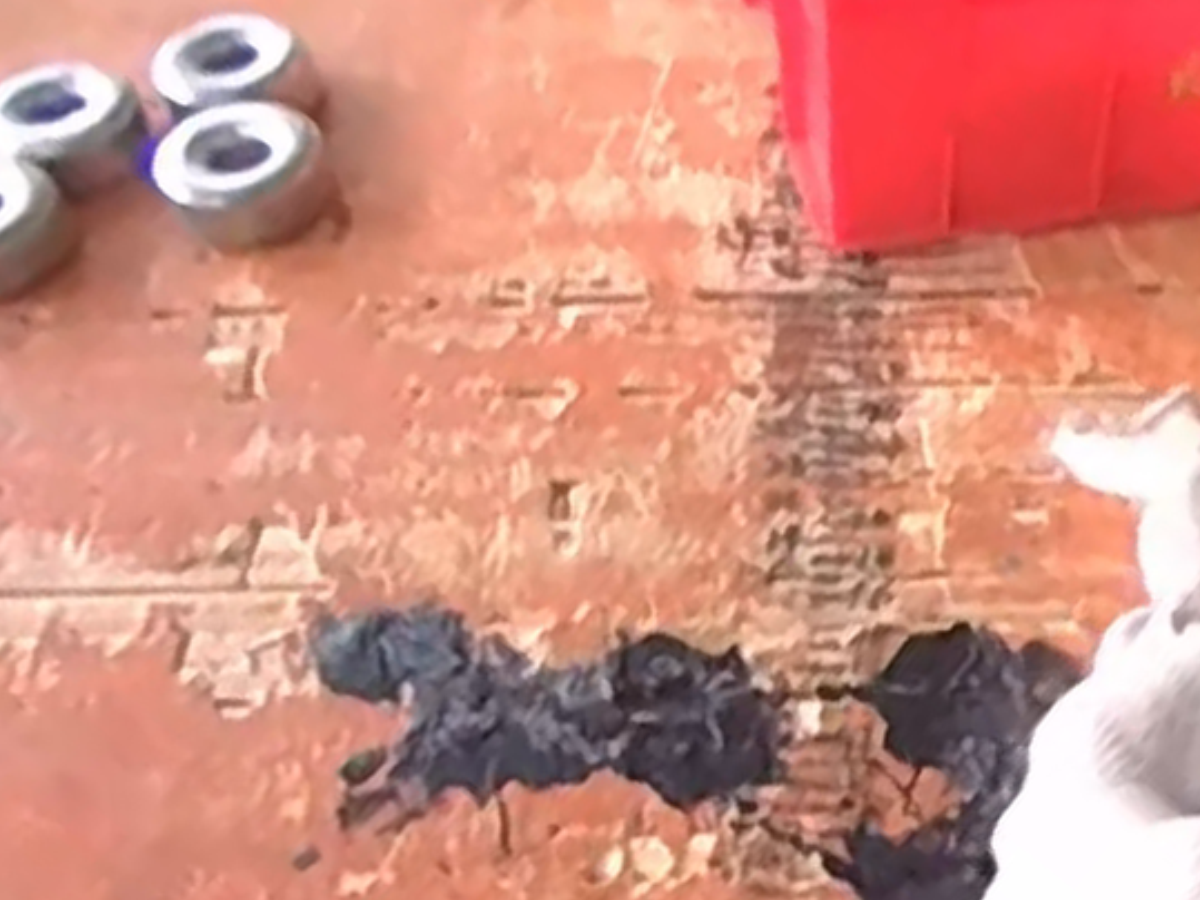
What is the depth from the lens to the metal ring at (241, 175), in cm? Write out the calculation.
Edges: (149, 175), (331, 175)
Physical size across the line of sight ~ 8.6 cm
Size in pixels = 331 - 149 = 182 px
Focal length ~ 1600 px
Depth = focal length * physical size / size in pixels = 1600 * 8.6 / 182 = 75.6 cm
